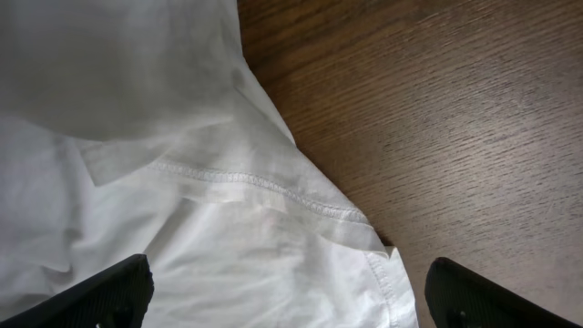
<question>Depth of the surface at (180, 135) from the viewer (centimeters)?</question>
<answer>Approx. 15.6 cm</answer>
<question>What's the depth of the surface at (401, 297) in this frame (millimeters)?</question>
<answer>Approx. 203 mm</answer>
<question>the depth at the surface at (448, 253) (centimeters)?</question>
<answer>Approx. 18.8 cm</answer>
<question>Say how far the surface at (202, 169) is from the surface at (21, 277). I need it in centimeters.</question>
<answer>Approx. 16.2 cm</answer>
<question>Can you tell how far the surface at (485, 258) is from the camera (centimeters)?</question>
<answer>Approx. 18.9 cm</answer>
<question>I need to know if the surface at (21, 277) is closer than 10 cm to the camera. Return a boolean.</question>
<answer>False</answer>
